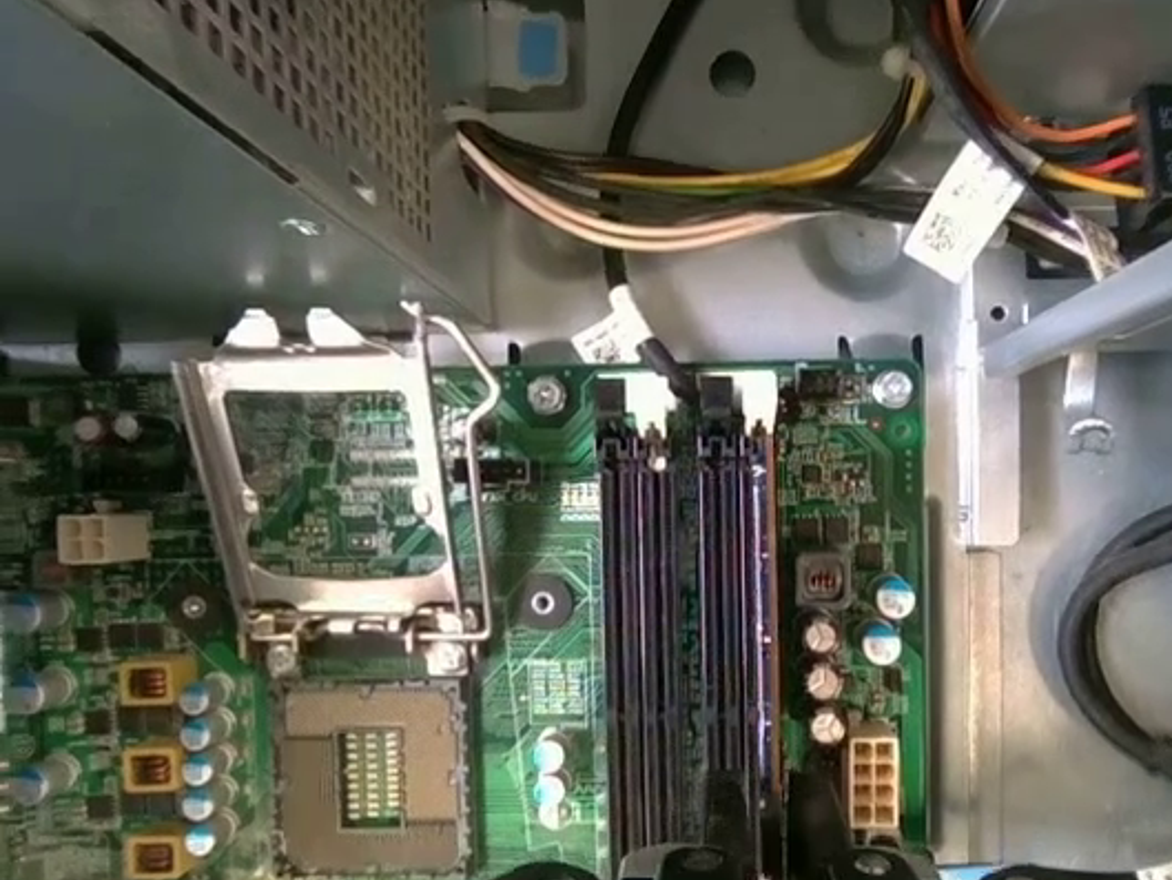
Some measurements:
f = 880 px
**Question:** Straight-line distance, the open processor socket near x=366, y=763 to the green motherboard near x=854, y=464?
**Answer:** About 12.1 cm.

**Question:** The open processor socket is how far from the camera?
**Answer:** Around 18.5 cm.

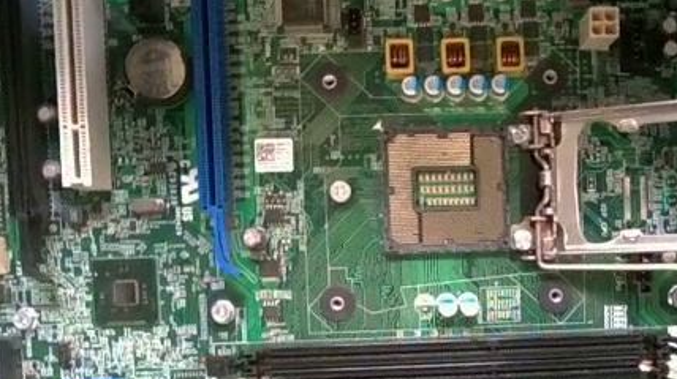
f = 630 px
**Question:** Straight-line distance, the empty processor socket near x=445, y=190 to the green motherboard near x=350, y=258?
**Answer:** About 4.0 cm.

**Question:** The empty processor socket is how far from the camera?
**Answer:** Around 21.2 cm.

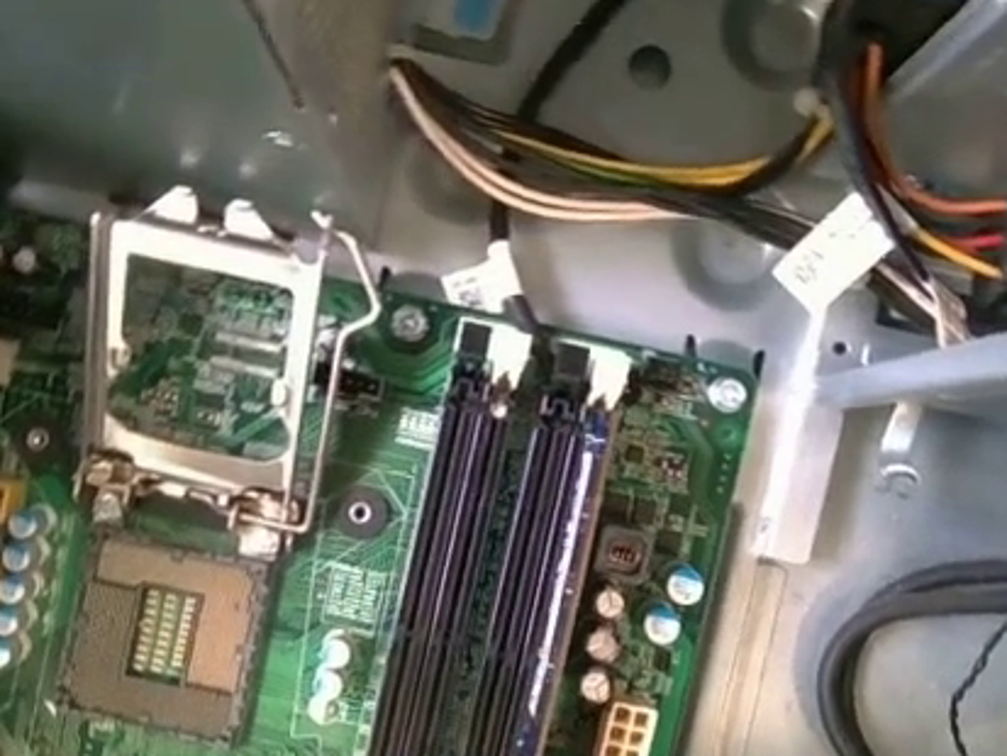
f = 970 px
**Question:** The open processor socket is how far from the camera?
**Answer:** Around 21.7 cm.

